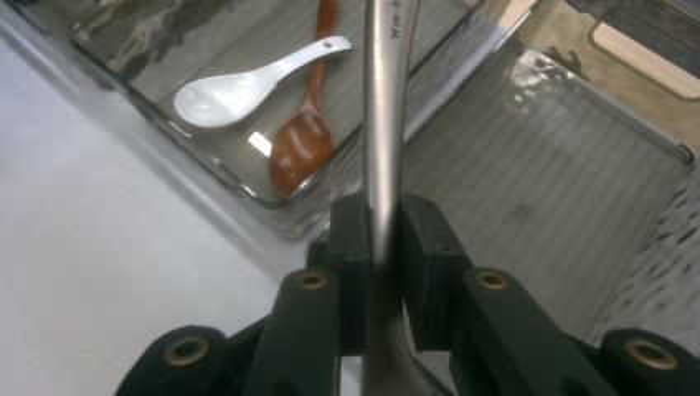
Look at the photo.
Q1. In this picture, how far from the camera is the silver metal utensil at (x=383, y=106)?
A1. 9.0 centimeters

Q2. please estimate depth for pixel (x=101, y=218)
A2. 23.1 centimeters

Q3. distance from camera to the white spoon at (x=240, y=88)?
A3. 24.9 centimeters

Q4. What's the length of the vector from the brown wooden spoon at (x=301, y=144) to the silver metal utensil at (x=383, y=106)?
A4. 14.4 centimeters

Q5. Where along the depth axis is pixel (x=512, y=240), counting from the camera?
A5. 23.7 centimeters

Q6. I want to know how far the brown wooden spoon at (x=301, y=144) is from the camera.
A6. 22.8 centimeters

Q7. Quick one: pixel (x=170, y=312) or pixel (x=646, y=377), which is farther out from the camera?
A7. pixel (x=170, y=312)

